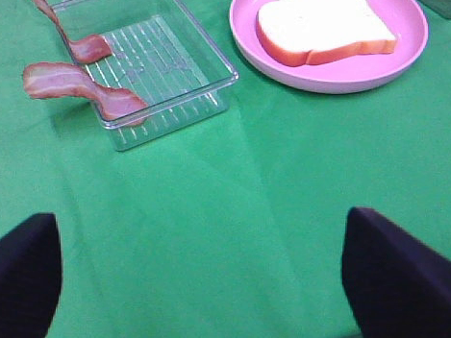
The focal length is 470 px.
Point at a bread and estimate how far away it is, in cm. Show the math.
Location: (313, 27)
Edge pixels: (256, 35), (378, 16)
Apparent size = √((378 - 256)² + (35 - 16)²) = 123 px
True size ≈ 13.2 cm
Depth = focal length × true size / apparent size = 470 × 13.2 / 123 = 50.4 cm
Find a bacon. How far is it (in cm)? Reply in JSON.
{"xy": [46, 80], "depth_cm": 40.6}
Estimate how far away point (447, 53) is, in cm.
52.0
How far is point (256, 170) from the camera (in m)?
0.424
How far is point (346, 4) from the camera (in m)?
0.536
